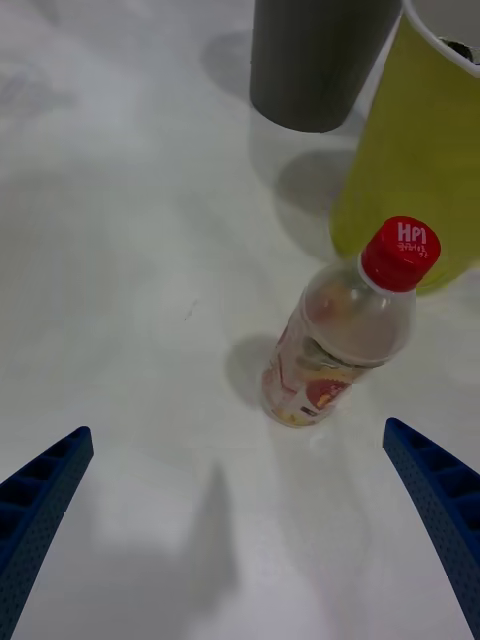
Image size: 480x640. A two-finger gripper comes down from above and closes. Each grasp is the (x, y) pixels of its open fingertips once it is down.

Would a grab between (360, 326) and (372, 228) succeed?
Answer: Yes

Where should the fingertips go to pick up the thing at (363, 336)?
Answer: [[308, 275], [455, 303]]

